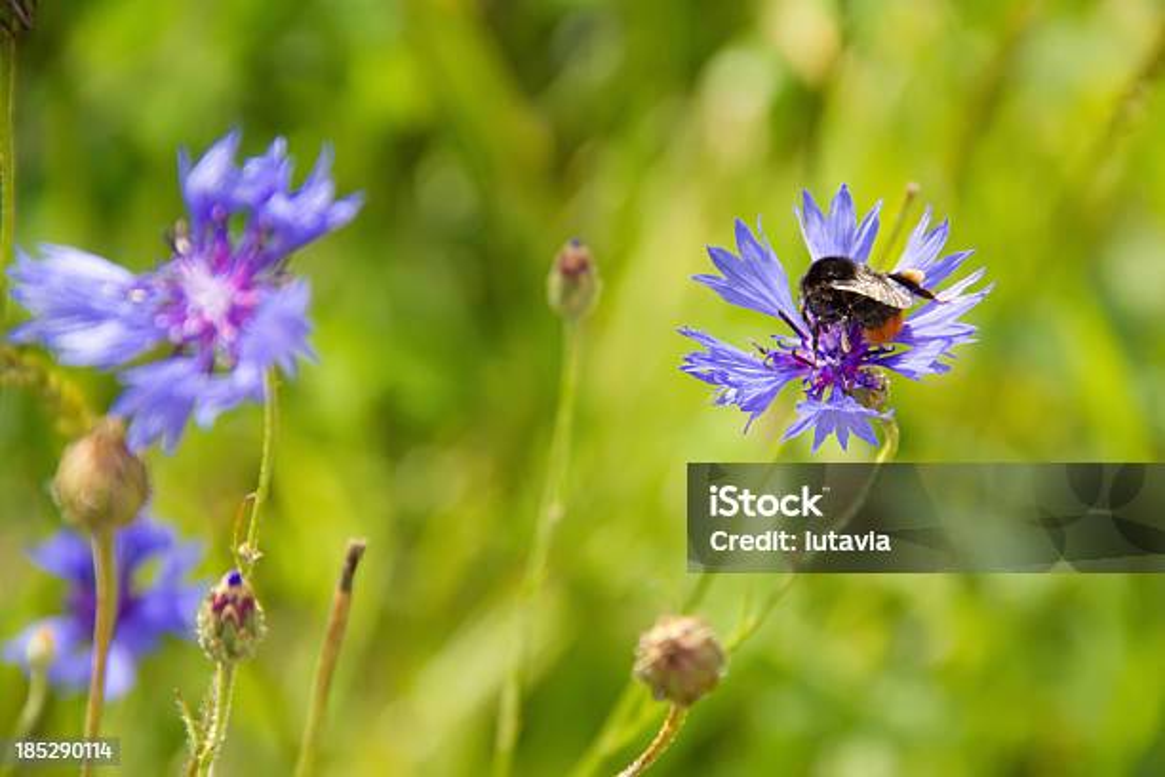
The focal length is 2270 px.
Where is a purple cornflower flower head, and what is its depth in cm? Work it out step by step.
Location: (191, 292)
Edges: (69, 364), (332, 189)
Size in the image = √((332 - 69)² + (364 - 189)²) = 316 px
True size ≈ 3.9 cm
Distance from the camera = focal length × true size / size in the image = 2270 × 3.9 / 316 = 28.0 cm
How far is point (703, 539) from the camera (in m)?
0.324
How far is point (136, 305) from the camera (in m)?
0.282
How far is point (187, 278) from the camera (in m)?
0.293
